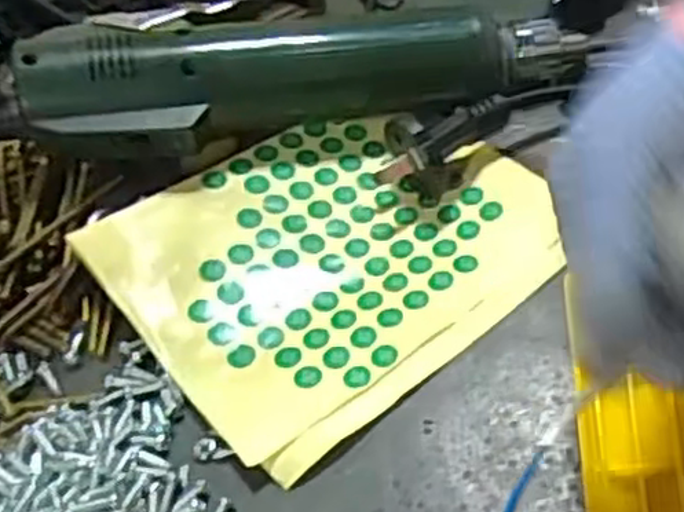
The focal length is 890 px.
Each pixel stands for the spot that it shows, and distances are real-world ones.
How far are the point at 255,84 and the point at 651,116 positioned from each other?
231 mm

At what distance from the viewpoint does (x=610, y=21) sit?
41.0cm

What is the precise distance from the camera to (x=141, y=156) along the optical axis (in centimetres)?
36.9

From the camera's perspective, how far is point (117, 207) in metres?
0.371

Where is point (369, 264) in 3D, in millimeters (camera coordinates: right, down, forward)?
(11, 4, 341)

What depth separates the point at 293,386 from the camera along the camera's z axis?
31.2 cm

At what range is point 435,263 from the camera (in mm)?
336

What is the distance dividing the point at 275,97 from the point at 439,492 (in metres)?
0.171

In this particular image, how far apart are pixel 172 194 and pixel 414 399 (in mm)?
131

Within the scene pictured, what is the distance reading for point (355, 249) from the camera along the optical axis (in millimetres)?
348

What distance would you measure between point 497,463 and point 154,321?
133 mm

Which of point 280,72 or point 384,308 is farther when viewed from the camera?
point 280,72

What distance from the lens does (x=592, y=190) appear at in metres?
0.161

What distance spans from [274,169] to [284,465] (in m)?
0.131

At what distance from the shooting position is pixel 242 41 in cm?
36.7

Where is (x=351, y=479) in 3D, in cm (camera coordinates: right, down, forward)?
(0.3, 7.2, 28.7)

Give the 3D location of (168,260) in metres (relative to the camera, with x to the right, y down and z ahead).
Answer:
(-0.062, 0.003, 0.352)

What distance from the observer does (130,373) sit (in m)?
0.333

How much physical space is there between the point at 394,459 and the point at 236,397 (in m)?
0.060
